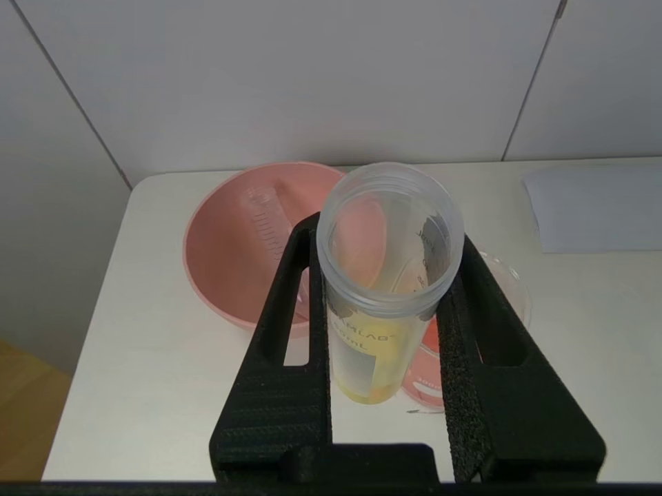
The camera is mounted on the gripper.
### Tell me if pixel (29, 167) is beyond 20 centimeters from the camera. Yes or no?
Yes.

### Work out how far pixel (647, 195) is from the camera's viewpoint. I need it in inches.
About 16.6 inches.

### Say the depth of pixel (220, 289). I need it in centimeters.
About 35.0 centimeters.

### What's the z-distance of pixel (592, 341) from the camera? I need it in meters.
About 0.351 meters.

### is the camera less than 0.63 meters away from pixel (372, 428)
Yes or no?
Yes.

